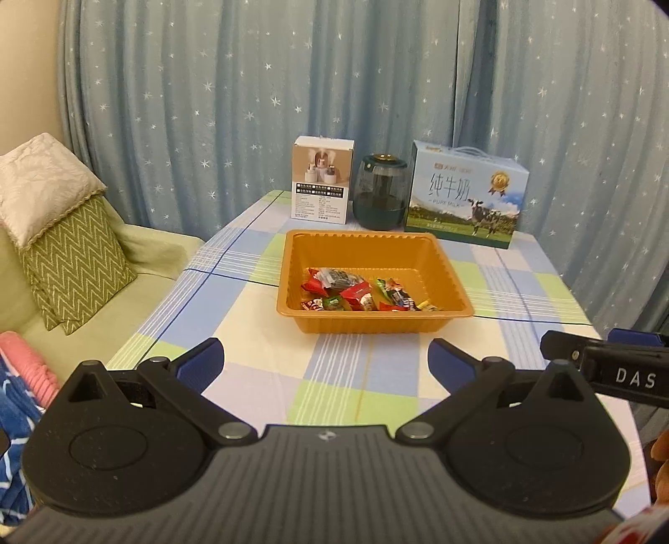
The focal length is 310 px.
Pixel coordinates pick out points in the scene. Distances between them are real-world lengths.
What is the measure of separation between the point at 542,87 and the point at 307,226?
0.78 meters

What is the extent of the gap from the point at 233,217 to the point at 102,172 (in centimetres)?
66.5

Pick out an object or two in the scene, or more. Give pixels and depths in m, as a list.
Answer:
- sofa (138, 268): 1.083 m
- checked tablecloth (376, 376): 0.387 m
- starred curtain (376, 83): 0.794 m
- orange tray (422, 259): 0.567 m
- snacks (359, 293): 0.458 m
- white box (322, 184): 0.703 m

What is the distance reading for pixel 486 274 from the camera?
23.32 inches

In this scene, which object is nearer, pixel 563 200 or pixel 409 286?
pixel 409 286

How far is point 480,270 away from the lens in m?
0.61

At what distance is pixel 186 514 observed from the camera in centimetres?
3.5

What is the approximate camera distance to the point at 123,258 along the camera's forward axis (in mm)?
999

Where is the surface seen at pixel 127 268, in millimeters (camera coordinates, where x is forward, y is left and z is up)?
(1004, 749, -15)

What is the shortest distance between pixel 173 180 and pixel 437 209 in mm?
946

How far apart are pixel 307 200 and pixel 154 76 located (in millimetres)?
776

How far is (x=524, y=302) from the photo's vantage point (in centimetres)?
51.7

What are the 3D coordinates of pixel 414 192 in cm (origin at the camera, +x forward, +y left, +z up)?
(67.2, -19.8, 16.3)

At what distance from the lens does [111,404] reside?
0.06m

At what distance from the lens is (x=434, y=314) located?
0.40m

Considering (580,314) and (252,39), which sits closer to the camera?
(580,314)

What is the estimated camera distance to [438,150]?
0.65 metres

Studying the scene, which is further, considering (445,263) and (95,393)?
(445,263)
